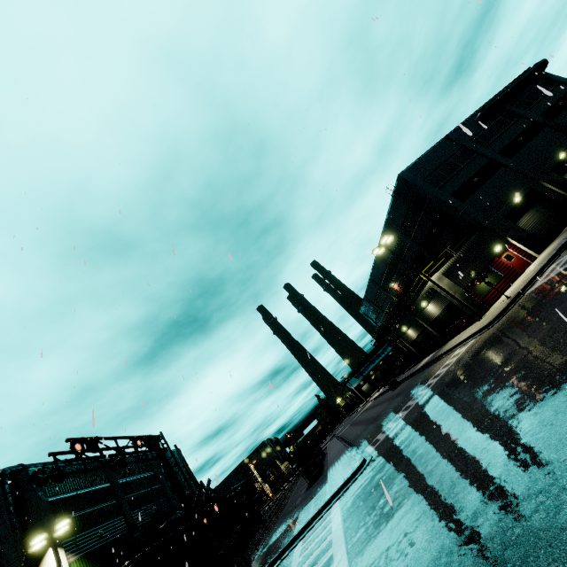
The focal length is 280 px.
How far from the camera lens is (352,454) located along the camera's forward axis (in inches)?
821

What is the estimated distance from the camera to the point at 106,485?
26.9 meters

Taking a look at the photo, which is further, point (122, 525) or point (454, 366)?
point (122, 525)

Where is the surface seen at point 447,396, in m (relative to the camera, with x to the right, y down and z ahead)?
(7.54, 5.18, 13.01)

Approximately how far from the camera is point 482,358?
13453 mm

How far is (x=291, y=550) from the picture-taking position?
13594mm

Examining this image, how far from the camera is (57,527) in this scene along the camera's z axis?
735 inches

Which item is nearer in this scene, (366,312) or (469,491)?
(469,491)

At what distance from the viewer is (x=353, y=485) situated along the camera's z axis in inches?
555

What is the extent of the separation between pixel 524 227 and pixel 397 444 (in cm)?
2515

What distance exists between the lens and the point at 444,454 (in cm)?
809

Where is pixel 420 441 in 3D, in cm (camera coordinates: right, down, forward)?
(527, 609, 1092)

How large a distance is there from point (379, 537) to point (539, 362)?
6.34 meters

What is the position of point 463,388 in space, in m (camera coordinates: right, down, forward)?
(7.58, 4.41, 11.92)

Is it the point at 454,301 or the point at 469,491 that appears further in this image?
the point at 454,301

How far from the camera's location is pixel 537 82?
3475 cm

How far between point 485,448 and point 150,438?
52.6ft

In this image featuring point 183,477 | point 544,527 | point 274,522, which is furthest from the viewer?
point 274,522

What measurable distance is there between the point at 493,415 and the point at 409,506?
324 cm

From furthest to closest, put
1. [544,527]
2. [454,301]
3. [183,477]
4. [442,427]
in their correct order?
[454,301], [183,477], [442,427], [544,527]

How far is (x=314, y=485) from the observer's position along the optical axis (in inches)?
1161

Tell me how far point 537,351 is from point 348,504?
31.1 ft

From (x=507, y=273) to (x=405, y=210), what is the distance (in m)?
13.1
